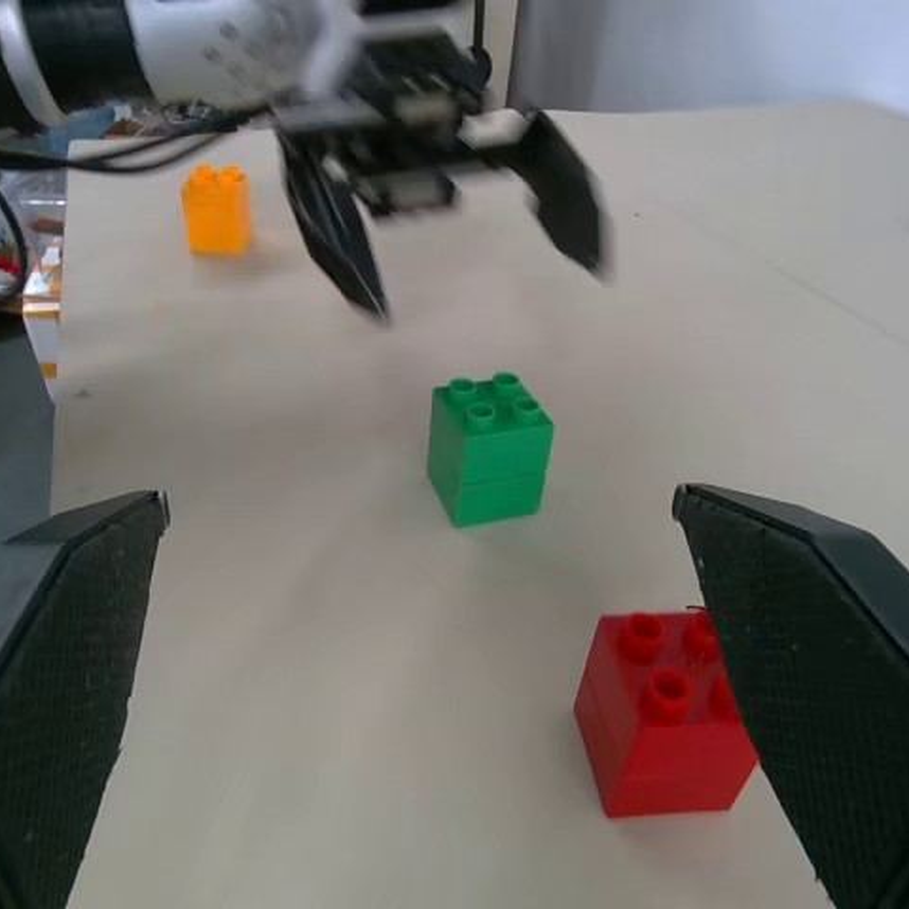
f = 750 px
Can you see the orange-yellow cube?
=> yes
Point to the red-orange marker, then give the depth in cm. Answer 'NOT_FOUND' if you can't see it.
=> NOT_FOUND
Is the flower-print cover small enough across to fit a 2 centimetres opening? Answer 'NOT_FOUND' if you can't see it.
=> NOT_FOUND
